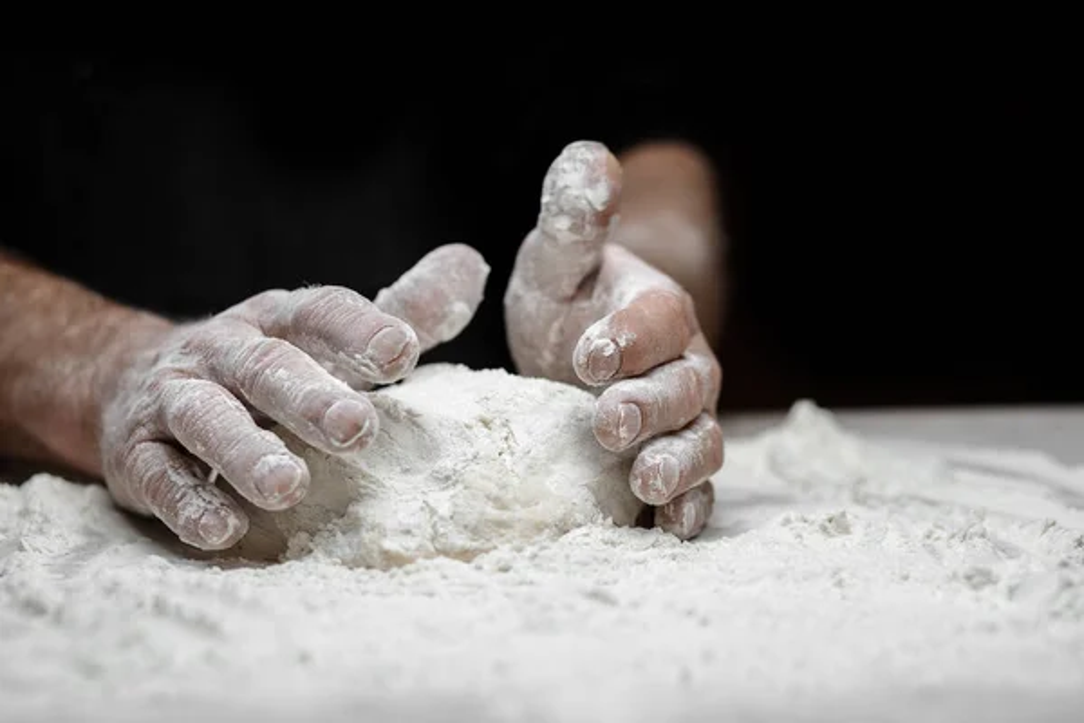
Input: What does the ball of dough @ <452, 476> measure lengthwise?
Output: Approx. 6.3 inches
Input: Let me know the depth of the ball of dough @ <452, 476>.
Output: Approx. 24.3 inches
